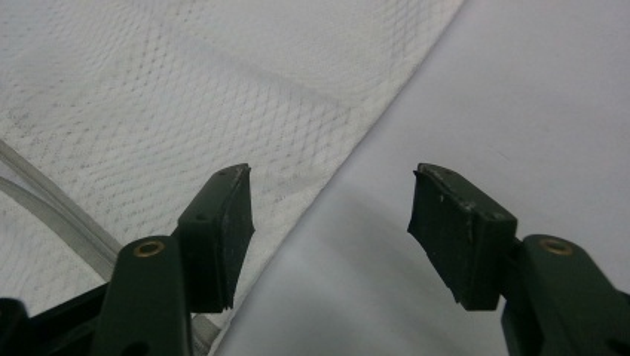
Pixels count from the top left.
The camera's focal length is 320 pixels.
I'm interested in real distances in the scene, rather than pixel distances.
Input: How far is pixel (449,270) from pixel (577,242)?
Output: Estimated: 3.0 inches.
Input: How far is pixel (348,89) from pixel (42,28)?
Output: Estimated: 8.0 inches.
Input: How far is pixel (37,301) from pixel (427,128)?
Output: Estimated: 7.1 inches.
